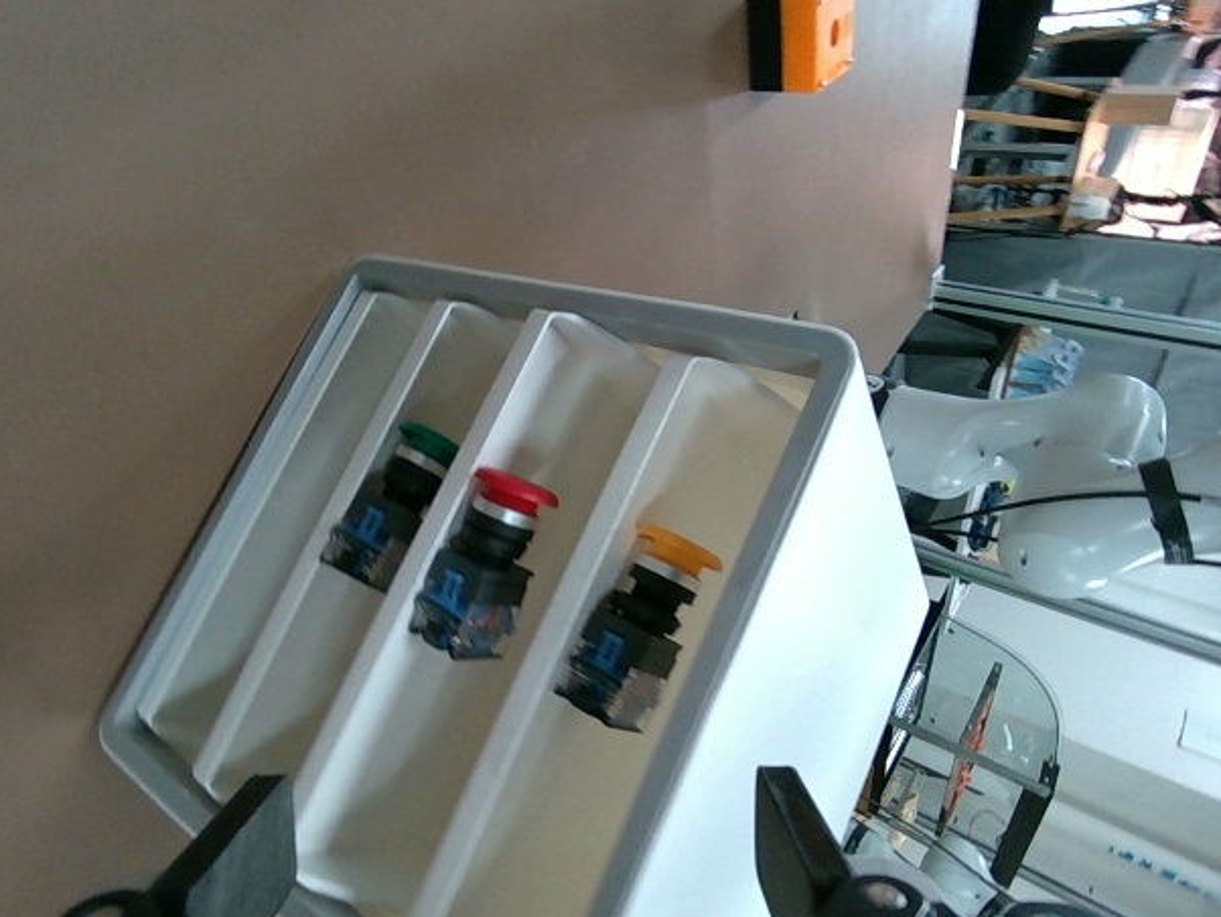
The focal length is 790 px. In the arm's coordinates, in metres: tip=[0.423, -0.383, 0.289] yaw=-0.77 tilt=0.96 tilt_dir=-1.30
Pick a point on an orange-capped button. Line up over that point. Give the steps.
Orange-capped button: at (639, 613)
Spot straight below the gripper: (5, 434)
Offset right in the picture ≈ 0.124 m
Offset up in the picture ≈ -0.061 m
Picture right, in the arm's axes = (cos(yaw), sin(yaw)) = (cos(-0.77), sin(-0.77)) = (0.718, -0.696)
Picture up, in the arm's axes = (-sin(yaw), cos(yaw)) = (0.696, 0.718)
Move = offset right × picture right + offset up × picture up = 0.124 × (0.718, -0.696) + (-0.061) × (0.696, 0.718) = (0.047, -0.130) m
New position = tip + move = (0.423, -0.383) + (0.047, -0.130) = (0.470, -0.513) m
Length of the move = √(0.047² + (-0.130)²) = 0.138 m
Lined up before moving (within 0.02 m)? 0.138 ≥ 0.02, so no
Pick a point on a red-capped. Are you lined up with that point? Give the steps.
Red-capped: at (479, 562)
Spot straight below the gripper: (5, 434)
Offset right in the picture ≈ 0.101 m
Offset up in the picture ≈ -0.050 m
Picture right, in the arm's axes = (cos(yaw), sin(yaw)) = (cos(-0.77), sin(-0.77)) = (0.718, -0.696)
Picture up, in the arm's axes = (-sin(yaw), cos(yaw)) = (0.696, 0.718)
Move = offset right × picture right + offset up × picture up = 0.101 × (0.718, -0.696) + (-0.050) × (0.696, 0.718) = (0.038, -0.106) m
New position = tip + move = (0.423, -0.383) + (0.038, -0.106) = (0.461, -0.489) m
Length of the move = √(0.038² + (-0.106)²) = 0.113 m
Lined up (within 0.02 m)? 0.113 ≥ 0.02, so no
